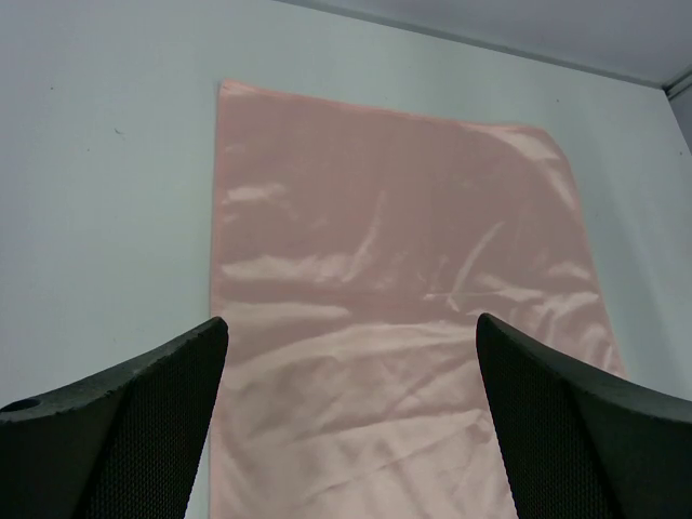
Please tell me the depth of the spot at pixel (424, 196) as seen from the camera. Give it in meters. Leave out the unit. 0.511
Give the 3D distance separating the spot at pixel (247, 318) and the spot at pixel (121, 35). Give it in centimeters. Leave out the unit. 33.8
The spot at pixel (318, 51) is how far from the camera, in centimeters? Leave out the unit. 53.4
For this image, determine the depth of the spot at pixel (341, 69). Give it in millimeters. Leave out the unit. 537
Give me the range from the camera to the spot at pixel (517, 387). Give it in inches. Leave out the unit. 4.3
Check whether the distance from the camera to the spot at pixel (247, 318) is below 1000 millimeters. yes
